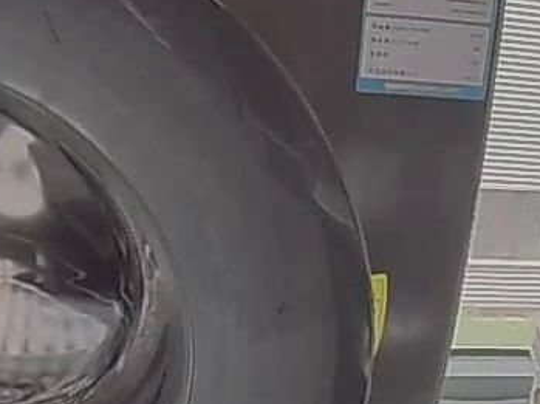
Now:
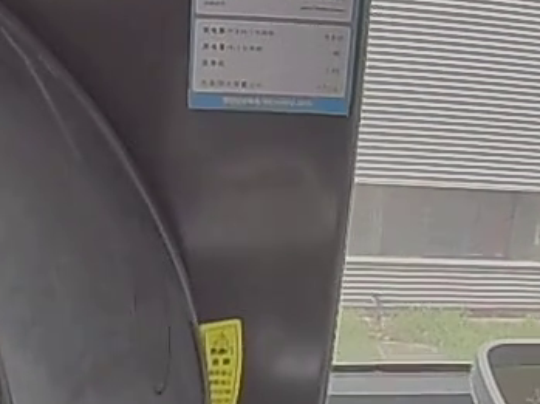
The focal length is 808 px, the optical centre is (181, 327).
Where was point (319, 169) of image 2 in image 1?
[458, 149]
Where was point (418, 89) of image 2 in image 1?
hidden
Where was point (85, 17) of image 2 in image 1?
[274, 12]
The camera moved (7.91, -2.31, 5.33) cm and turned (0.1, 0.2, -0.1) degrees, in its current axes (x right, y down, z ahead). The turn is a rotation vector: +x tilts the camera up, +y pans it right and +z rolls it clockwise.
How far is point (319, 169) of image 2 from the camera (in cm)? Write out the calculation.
In image 1: (458, 149)
Lens distortion: too large to triangulate
Estimated depth: about 33.2 cm
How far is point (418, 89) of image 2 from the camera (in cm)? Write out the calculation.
In image 1: hidden, so can't triangulate
Estimated depth: about 111.5 cm
